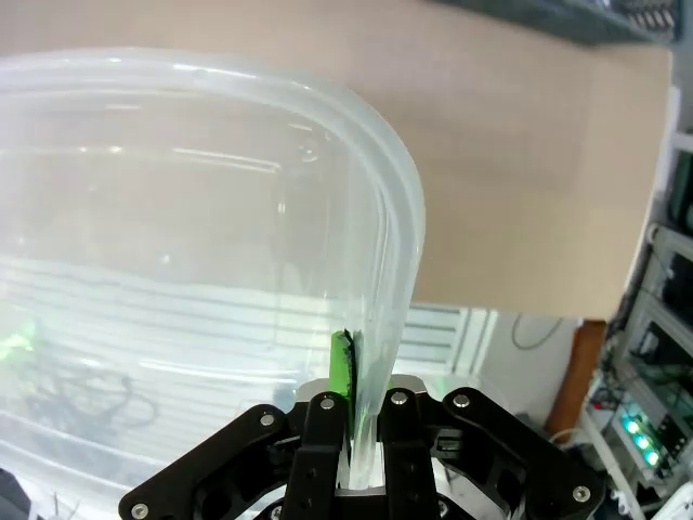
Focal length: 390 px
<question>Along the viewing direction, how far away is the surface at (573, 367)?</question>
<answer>I'd say 142.3 centimetres.</answer>
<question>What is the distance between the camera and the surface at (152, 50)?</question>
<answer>I'd say 29.0 centimetres.</answer>
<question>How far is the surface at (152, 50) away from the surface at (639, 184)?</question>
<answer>Close to 50.8 centimetres.</answer>
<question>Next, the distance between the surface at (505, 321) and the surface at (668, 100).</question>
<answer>The distance is about 116.3 centimetres.</answer>
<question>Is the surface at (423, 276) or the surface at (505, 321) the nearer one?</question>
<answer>That's the surface at (423, 276).</answer>
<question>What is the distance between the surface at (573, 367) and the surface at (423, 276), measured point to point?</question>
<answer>About 141.9 centimetres.</answer>
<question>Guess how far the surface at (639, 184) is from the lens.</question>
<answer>The depth is 33.5 centimetres.</answer>
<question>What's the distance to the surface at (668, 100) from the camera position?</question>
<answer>It's about 29.5 centimetres away.</answer>
